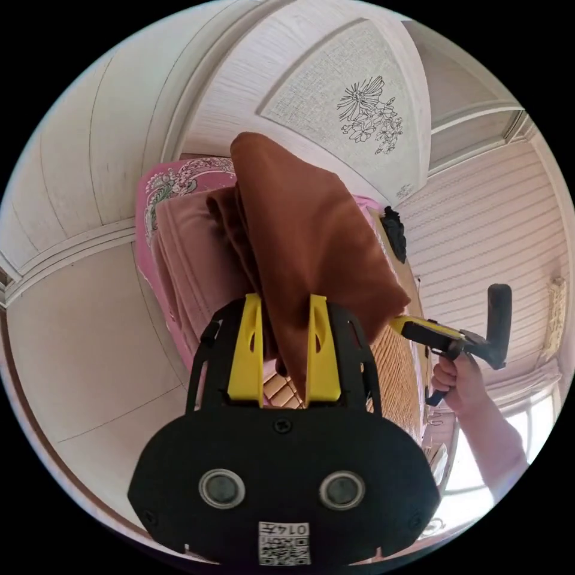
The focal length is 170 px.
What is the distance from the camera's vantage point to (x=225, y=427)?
0.04 metres
